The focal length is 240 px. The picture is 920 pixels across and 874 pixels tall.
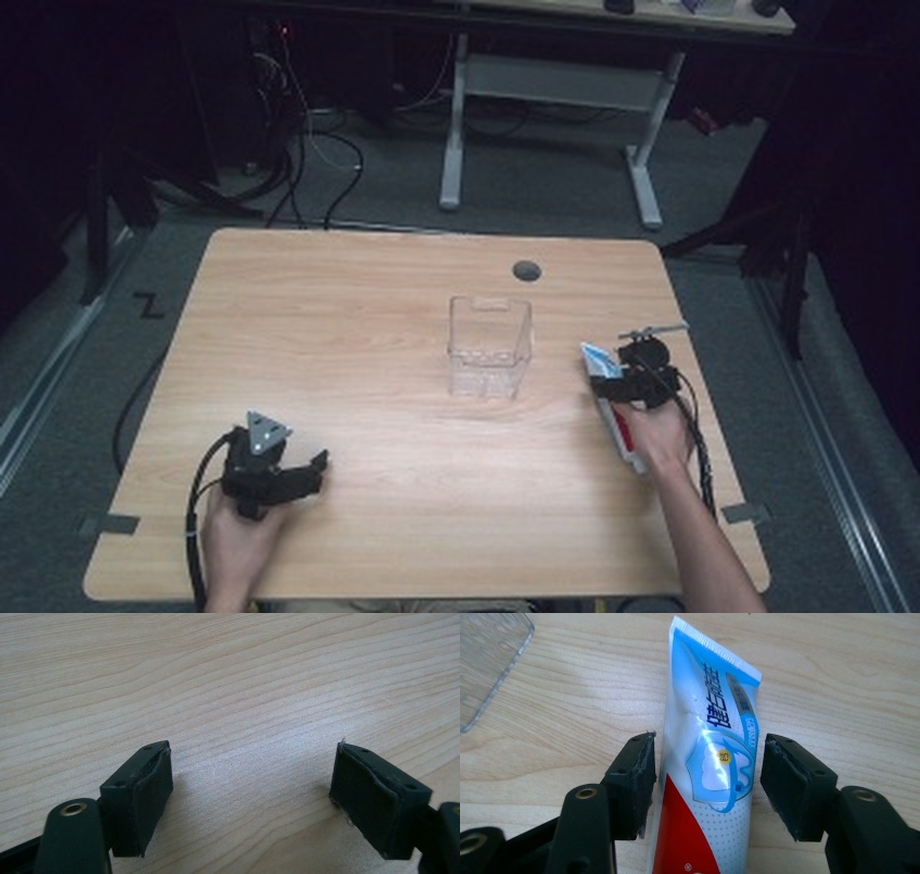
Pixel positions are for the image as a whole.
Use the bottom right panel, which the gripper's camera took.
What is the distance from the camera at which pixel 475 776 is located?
124 mm

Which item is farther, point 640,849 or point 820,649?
point 820,649

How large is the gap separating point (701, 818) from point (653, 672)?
0.09 metres

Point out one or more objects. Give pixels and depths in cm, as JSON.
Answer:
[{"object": "toothpaste tube", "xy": [707, 776], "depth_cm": 8.3}]

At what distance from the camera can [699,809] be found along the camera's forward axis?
0.08 meters

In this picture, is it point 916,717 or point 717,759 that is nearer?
point 717,759

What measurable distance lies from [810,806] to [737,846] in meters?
0.03

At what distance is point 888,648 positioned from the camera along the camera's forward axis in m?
0.14

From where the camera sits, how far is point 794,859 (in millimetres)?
109

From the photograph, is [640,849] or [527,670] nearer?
[640,849]

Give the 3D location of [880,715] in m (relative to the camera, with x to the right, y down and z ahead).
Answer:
(0.104, -0.015, 0.128)

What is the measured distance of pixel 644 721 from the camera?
13.0 cm

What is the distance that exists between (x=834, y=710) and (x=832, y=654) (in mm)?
36

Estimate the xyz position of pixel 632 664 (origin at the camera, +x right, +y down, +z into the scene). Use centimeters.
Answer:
(-3.4, -4.7, 14.0)

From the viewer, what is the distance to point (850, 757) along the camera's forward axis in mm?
122

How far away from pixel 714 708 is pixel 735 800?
0.119 feet

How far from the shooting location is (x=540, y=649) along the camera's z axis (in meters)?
0.14

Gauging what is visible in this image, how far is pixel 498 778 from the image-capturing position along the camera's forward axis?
4.85 inches
